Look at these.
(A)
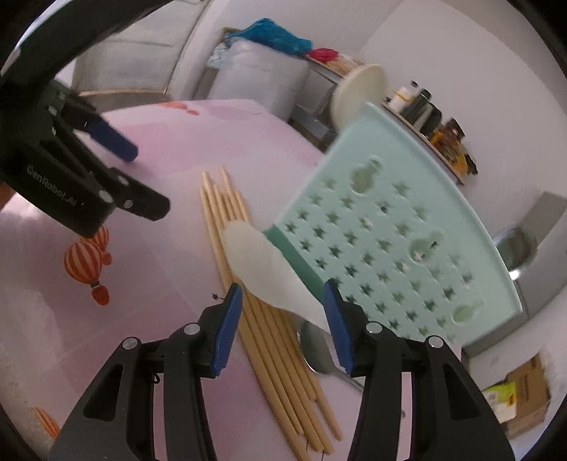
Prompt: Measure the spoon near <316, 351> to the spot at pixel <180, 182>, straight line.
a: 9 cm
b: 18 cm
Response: b

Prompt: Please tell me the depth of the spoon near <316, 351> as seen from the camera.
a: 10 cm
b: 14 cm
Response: b

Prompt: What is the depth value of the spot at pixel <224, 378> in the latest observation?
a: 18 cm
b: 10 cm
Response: b

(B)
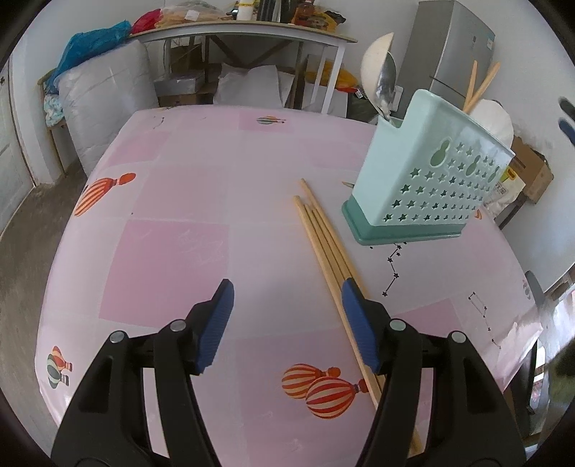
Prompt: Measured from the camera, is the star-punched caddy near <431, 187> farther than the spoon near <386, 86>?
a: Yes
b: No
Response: a

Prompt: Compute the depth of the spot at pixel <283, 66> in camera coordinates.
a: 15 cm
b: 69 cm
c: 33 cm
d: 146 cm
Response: d

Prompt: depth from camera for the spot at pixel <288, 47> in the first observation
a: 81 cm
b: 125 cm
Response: a

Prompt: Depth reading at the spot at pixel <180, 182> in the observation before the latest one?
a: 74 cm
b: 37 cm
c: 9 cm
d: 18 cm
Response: d

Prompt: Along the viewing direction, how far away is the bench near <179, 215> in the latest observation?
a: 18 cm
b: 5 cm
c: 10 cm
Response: a

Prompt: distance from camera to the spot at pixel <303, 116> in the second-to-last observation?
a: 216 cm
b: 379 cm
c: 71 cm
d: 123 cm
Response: d

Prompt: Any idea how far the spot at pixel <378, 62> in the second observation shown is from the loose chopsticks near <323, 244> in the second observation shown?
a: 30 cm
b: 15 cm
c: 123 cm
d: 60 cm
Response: b

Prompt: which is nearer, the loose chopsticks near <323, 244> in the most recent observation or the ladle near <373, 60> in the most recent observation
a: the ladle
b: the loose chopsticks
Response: a

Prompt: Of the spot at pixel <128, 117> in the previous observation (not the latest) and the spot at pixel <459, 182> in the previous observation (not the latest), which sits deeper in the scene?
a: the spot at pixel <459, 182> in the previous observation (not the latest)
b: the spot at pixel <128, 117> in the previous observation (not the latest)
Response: a

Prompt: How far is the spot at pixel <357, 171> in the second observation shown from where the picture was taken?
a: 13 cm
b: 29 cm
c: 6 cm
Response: b

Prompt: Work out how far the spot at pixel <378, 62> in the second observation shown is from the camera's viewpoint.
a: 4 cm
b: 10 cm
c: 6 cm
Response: b

